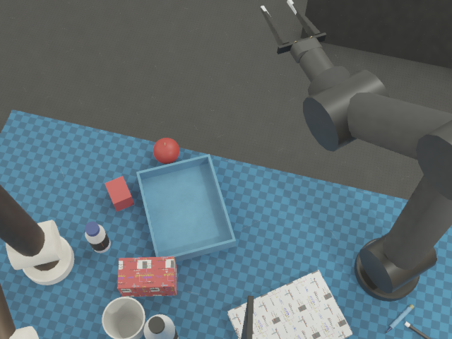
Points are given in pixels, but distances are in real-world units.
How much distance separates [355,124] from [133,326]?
2.130ft

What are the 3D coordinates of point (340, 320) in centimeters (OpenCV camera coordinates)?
(24.4, 32.3, 121.0)

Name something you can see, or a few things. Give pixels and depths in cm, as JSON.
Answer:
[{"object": "bottle", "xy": [159, 328], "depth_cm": 105.3}]

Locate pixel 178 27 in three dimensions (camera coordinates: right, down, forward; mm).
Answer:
(-219, -651, 2613)

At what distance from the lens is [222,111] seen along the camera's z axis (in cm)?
241.4

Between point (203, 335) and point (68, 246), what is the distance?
14.15 inches

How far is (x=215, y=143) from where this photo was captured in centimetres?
234.7

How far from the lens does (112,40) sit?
2578 mm

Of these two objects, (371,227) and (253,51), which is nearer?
(371,227)

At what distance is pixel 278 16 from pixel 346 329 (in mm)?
1785

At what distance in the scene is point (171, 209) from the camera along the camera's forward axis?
1346 millimetres

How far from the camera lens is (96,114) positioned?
94.72 inches

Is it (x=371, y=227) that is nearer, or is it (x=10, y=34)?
(x=371, y=227)

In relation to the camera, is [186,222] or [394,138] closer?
[394,138]

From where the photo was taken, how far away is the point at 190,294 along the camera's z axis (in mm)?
1259

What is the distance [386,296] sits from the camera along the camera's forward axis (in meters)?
1.227

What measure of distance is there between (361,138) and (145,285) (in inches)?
21.59

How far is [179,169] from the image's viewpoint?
1.387 meters
